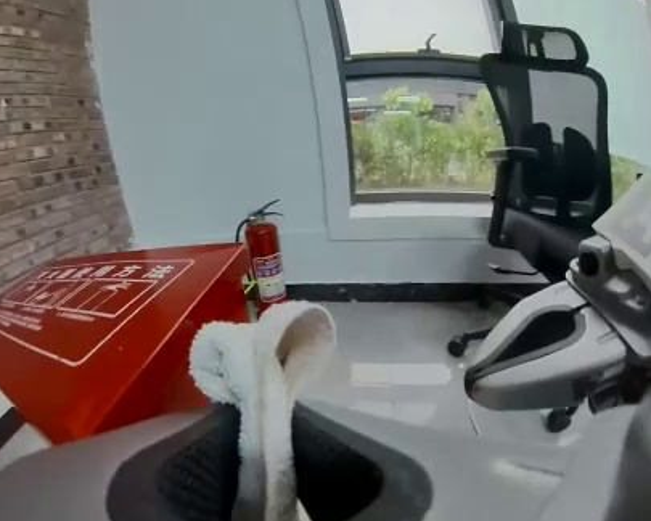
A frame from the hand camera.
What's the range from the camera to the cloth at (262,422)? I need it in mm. The camera is 71mm from the cloth at (262,422).
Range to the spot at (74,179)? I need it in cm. Close to 69.1cm.
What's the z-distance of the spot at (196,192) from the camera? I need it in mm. About 991mm from the camera.
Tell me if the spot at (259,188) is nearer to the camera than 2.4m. yes
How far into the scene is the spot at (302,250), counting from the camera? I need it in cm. Somewhere near 106.3cm.
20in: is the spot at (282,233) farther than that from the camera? yes
